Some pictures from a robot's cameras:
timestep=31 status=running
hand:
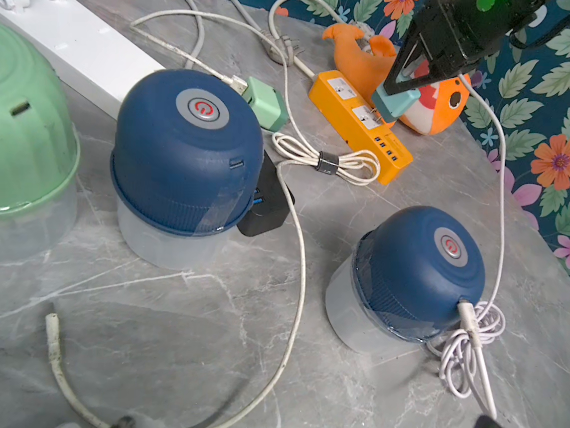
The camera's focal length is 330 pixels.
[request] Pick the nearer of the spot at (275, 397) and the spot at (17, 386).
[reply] The spot at (17, 386).
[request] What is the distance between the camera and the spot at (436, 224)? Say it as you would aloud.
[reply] Two hundred twenty-nine millimetres.
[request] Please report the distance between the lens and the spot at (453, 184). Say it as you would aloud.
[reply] Five hundred millimetres.
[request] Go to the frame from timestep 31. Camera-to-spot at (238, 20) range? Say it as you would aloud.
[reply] Four hundred ninety-four millimetres.
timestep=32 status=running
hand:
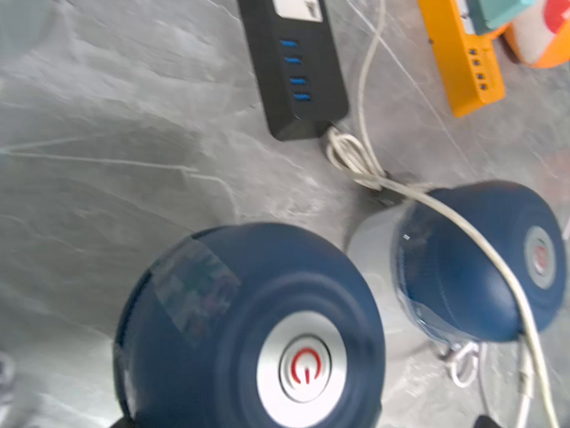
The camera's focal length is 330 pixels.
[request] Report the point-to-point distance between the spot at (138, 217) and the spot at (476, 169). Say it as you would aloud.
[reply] Three hundred nineteen millimetres.
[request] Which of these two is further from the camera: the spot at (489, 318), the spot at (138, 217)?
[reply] The spot at (138, 217).
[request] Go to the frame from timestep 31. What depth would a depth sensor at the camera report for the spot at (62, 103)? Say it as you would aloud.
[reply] One hundred eighty-five millimetres.
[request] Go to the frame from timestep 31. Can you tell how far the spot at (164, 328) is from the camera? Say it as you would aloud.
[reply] Two hundred thirty-five millimetres.
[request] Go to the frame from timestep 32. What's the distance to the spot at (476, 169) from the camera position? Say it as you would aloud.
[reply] Three hundred thirty-seven millimetres.
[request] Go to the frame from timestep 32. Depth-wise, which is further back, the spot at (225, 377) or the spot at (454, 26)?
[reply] The spot at (454, 26).
